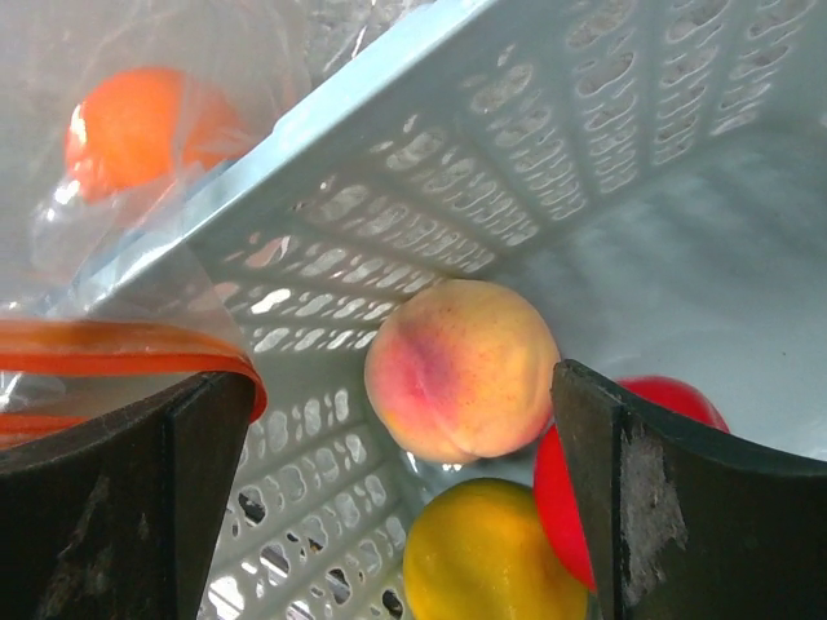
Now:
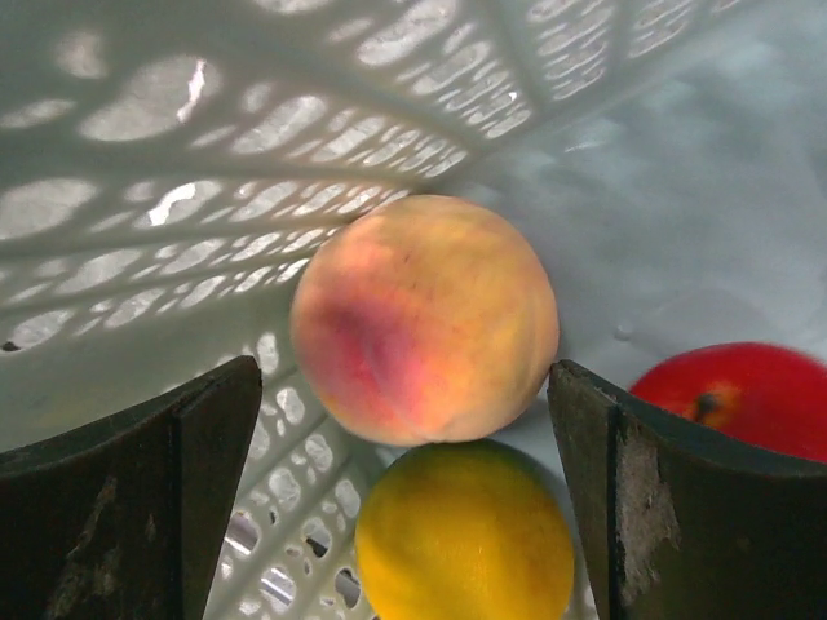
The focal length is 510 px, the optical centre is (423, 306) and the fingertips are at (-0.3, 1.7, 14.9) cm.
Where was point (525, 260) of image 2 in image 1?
[532, 317]
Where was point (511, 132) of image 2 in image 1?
[525, 242]
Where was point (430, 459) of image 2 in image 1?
[461, 488]
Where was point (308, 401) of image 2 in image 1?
[369, 448]
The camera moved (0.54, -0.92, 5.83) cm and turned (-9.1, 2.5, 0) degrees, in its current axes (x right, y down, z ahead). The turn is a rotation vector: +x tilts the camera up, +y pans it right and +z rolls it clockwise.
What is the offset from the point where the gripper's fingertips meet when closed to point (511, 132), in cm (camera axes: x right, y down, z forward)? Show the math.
In image 1: (525, 242)
Lens distortion: small
Without the rotation = (525, 242) rotated by (9.1, -2.5, 0) degrees = (505, 158)
Disparity in y = 158 − 132 = 26 px
Pixels from centre = 158 − 306 = -148 px
Depth = (focal length × move down − pixels from centre × move ahead) / disparity = (510 × (-0.92) − (-148) × 5.83) / 26 = (-469.2 − (-862.84)) / 26 = 393.64 / 26 = 15.1 cm
Right of the camera = (x − centre x) × depth / focal length = (511 − 423) × 15.1 / 510 = 2.6 cm
Down from the camera = (y − centre y) × depth / focal length = (132 − 306) × 15.1 / 510 = -5.2 cm
Offset = (right, down, depth) − fingertips = (2.6, -5.2, 15.1) − (-0.3, 1.7, 14.9) = (2.9, -6.9, 0.2) cm
If I closed now, would that point be between the fingertips? no
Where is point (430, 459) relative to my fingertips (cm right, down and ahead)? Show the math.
In image 1: (461, 488)
Lens distortion: small
Without the rotation = (461, 488) rotated by (9.1, -2.5, 0) degrees = (438, 401)
Disparity in y = 401 − 459 = -58 px
Pixels from centre = 401 − 306 = 95 px
Depth = (focal length × move down − pixels from centre × move ahead) / disparity = (510 × (-0.92) − 95 × 5.83) / (-58) = (-469.2 − 553.85) / (-58) = -1023.05 / (-58) = 17.6 cm
Right of the camera = (x − centre x) × depth / focal length = (430 − 423) × 17.6 / 510 = 0.2 cm
Down from the camera = (y − centre y) × depth / focal length = (459 − 306) × 17.6 / 510 = 5.3 cm
Offset = (right, down, depth) − fingertips = (0.2, 5.3, 17.6) − (-0.3, 1.7, 14.9) = (0.5, 3.6, 2.7) cm
If I closed now, would that point be between the fingertips? no
